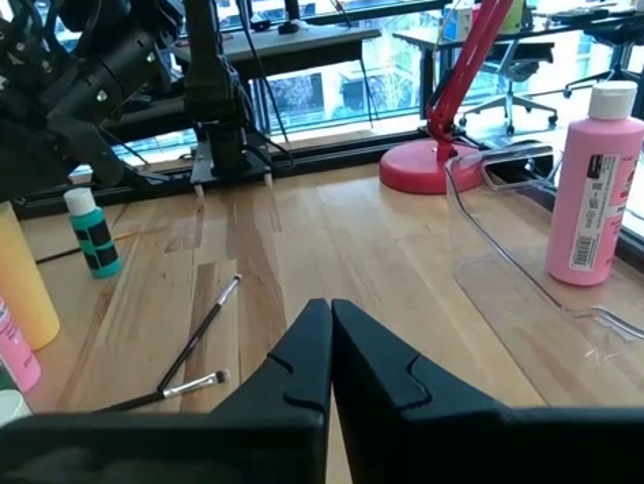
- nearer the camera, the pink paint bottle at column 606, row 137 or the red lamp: the pink paint bottle
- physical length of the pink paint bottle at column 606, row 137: 6.5 inches
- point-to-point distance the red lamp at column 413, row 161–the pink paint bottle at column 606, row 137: 12.0 inches
